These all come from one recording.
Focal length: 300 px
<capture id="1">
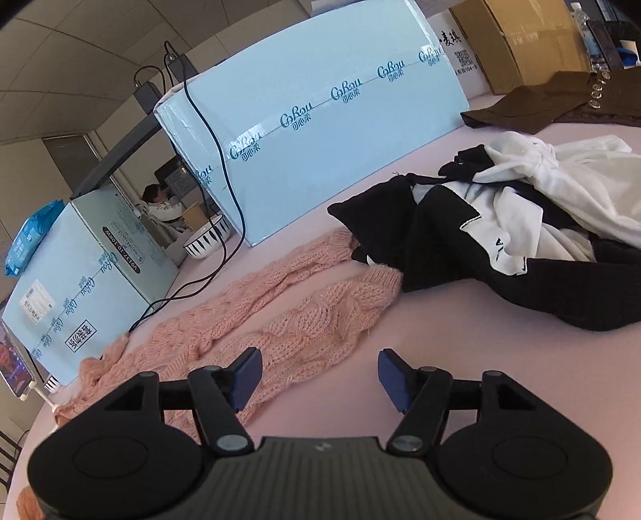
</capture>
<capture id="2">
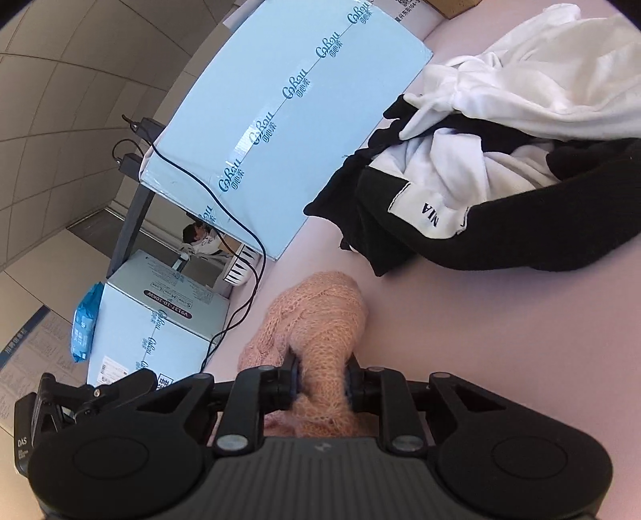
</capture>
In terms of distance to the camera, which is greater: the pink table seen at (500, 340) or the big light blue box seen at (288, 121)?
big light blue box
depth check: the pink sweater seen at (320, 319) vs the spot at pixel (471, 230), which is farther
pink sweater seen at (320, 319)
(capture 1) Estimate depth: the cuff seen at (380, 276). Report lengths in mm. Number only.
195
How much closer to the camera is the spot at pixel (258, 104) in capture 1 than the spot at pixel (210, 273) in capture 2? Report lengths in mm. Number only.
3418
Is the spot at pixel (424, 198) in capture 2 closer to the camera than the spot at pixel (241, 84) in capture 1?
yep
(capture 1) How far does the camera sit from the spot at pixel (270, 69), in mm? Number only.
350
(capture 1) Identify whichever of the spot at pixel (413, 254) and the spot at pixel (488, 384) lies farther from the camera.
spot at pixel (413, 254)
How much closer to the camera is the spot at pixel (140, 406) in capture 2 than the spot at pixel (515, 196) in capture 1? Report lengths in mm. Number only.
82
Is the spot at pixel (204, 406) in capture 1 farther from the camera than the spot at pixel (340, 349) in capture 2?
nope
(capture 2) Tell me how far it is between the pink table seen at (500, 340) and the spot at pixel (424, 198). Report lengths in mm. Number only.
71
